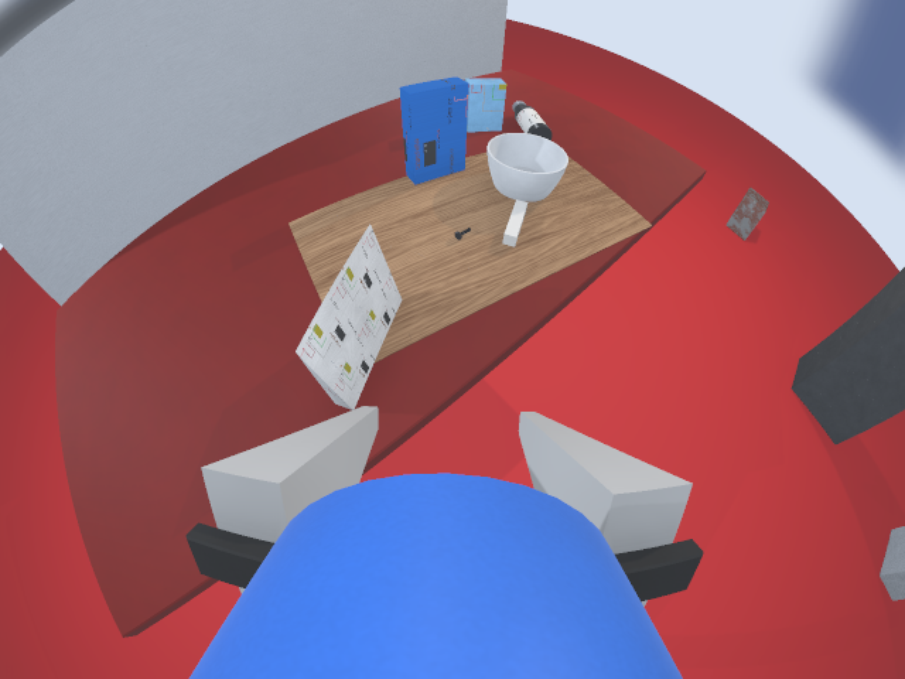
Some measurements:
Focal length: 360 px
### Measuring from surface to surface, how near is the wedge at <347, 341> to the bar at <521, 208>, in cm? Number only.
15.5

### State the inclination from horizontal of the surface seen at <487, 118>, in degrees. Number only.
90

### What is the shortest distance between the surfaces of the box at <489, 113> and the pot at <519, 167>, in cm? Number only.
12.5

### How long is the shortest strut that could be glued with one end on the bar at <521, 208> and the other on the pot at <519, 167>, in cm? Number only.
1.6

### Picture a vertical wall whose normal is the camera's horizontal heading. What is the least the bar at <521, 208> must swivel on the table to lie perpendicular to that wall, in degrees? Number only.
17

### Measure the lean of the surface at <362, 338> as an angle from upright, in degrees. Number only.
10

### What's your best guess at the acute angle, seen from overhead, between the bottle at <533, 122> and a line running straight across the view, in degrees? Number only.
81

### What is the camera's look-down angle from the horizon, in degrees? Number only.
60

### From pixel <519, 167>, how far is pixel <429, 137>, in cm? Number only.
16.8

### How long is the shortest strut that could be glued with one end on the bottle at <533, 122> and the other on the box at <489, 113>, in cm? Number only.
3.3

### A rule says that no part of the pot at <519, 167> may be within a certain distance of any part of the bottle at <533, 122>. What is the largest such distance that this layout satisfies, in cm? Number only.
7.4

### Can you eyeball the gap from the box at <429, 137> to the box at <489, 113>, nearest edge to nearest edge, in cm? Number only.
11.4

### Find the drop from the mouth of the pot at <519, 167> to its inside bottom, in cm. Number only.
5.7

